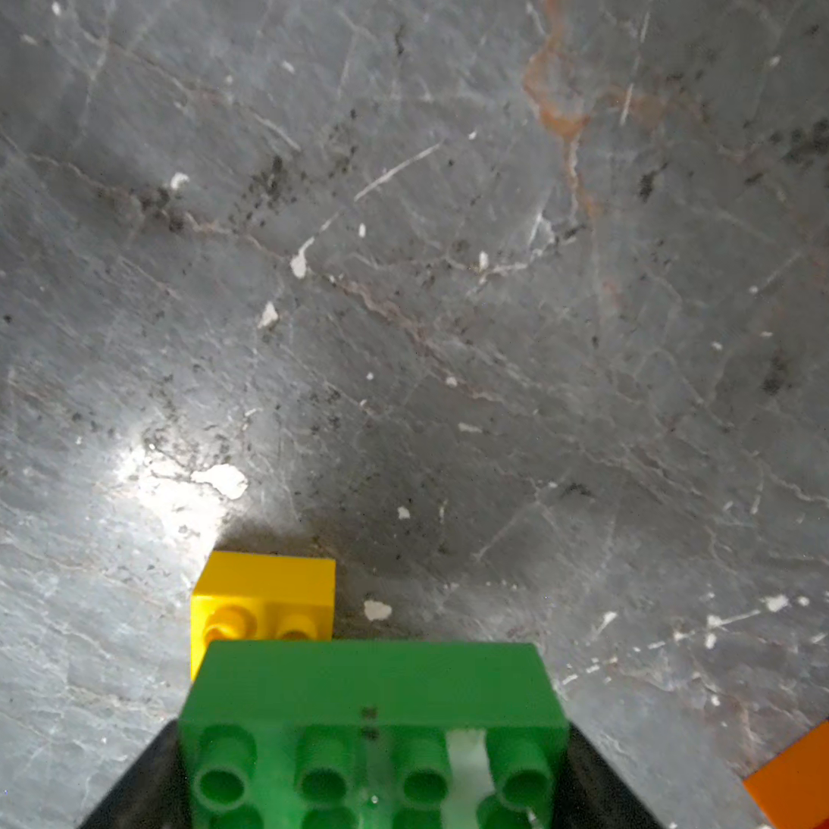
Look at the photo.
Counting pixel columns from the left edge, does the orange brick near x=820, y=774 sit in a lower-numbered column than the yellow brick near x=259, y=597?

no

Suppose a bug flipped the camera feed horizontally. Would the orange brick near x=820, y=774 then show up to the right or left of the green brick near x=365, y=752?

left

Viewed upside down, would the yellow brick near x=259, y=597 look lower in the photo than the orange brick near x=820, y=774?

yes

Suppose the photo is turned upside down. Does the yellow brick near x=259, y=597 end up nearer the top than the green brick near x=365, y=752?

no

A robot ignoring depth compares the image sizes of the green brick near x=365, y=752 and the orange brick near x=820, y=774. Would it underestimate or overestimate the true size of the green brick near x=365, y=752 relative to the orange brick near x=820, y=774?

overestimate

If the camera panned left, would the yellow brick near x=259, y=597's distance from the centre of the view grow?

no

